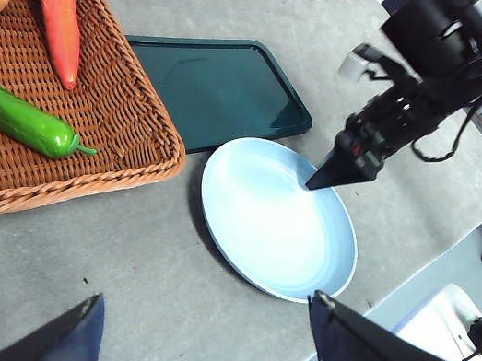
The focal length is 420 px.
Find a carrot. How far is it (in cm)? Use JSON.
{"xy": [62, 39], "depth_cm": 39.3}
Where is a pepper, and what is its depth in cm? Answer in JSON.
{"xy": [0, 103], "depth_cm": 32.8}
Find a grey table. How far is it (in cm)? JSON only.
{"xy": [138, 277], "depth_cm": 35.8}
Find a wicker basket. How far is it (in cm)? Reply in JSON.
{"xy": [120, 157], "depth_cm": 39.0}
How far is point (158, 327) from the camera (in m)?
0.346
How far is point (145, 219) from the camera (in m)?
0.388
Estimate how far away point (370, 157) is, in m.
0.440
